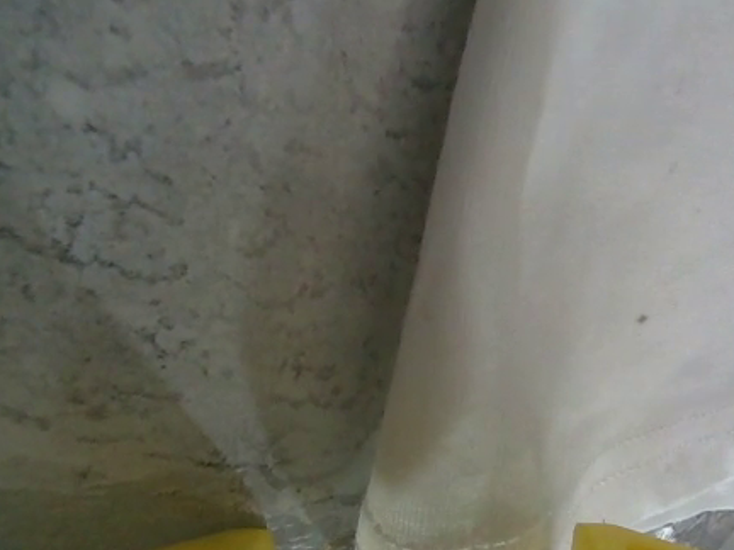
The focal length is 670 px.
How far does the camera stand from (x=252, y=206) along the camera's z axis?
0.226 ft

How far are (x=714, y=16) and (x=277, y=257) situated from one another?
68mm

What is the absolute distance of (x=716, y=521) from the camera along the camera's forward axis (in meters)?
0.172

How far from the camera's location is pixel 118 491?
75 millimetres

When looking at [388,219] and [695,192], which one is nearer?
[388,219]

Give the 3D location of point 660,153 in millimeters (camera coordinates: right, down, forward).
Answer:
(43, -18, 96)

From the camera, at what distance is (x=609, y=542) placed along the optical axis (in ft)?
0.259

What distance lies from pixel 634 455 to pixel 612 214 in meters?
0.054

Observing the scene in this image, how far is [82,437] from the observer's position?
7.0 centimetres

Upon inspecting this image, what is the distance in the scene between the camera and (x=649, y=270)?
0.106 metres

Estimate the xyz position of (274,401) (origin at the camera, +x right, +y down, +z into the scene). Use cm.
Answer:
(-1.1, 1.5, 8.1)

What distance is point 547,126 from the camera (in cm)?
8.2

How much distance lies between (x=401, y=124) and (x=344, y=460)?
0.046 m

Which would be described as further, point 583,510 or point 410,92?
point 583,510

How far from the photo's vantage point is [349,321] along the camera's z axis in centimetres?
8.1

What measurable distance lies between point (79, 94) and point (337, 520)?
0.066 meters

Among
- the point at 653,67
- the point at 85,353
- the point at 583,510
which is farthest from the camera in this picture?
the point at 583,510

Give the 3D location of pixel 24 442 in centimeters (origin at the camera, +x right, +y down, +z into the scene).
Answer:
(-3.4, 1.7, 6.7)

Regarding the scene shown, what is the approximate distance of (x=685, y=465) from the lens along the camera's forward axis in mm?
131

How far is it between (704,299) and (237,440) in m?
0.087

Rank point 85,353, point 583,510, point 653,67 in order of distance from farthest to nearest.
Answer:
point 583,510 > point 653,67 > point 85,353

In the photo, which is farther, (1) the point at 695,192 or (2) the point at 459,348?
(1) the point at 695,192

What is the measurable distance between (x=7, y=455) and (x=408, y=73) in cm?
5.6
